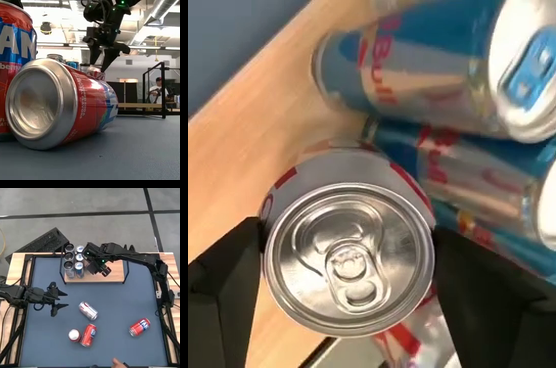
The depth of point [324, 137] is 23.4 cm.
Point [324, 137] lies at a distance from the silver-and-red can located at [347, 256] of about 14.6 cm.
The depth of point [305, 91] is 21.9 cm.
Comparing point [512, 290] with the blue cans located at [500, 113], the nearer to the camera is point [512, 290].
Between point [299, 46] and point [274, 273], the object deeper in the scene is point [299, 46].
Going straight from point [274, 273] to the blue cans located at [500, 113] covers 8.6 cm.
